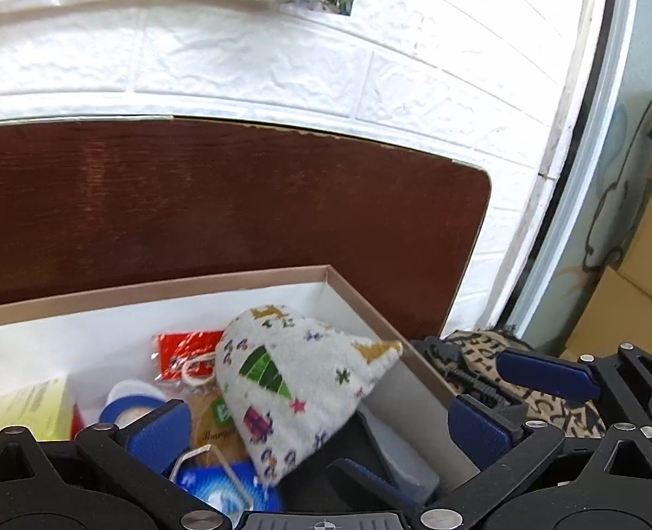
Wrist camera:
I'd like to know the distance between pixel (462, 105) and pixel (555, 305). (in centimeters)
Roughly 68.3 cm in a straight line.

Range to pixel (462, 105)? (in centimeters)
Approximately 42.2 cm.

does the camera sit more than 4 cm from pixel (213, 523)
Yes.

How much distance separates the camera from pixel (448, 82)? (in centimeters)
Close to 39.5 cm.

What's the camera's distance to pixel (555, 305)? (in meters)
I'd say 0.893 m.

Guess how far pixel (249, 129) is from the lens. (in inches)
I'd estimate 10.6 in.

